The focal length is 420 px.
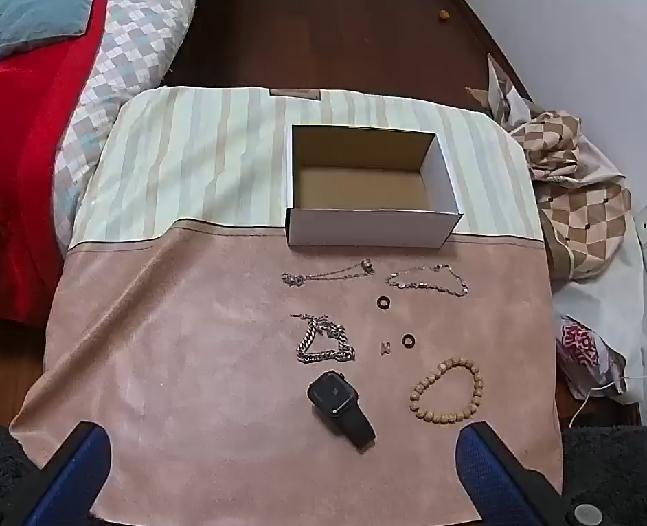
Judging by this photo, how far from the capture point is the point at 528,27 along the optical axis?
1.21 metres

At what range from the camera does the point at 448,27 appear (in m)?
1.61

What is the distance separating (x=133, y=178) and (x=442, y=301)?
0.40 metres

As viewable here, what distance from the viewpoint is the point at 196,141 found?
522 mm

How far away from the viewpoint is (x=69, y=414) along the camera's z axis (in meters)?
0.34

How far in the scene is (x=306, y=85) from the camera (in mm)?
1289

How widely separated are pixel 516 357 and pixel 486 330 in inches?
1.88

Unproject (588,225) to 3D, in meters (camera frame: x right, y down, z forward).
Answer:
(0.613, -0.100, 0.834)

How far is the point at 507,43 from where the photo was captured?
1377 mm

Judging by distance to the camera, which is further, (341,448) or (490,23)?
(490,23)

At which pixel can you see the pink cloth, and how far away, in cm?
[209, 420], 36.7 cm

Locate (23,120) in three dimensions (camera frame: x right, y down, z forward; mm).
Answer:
(-410, -212, 456)

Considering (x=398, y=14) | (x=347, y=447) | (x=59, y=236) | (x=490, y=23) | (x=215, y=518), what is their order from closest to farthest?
(x=215, y=518) → (x=347, y=447) → (x=59, y=236) → (x=490, y=23) → (x=398, y=14)

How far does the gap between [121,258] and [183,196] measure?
10.4cm

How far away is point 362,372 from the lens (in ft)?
1.33

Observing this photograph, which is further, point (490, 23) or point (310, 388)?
point (490, 23)

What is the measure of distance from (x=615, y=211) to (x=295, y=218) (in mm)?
800

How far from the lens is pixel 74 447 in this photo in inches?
3.17

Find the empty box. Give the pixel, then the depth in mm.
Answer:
(373, 188), 514 mm
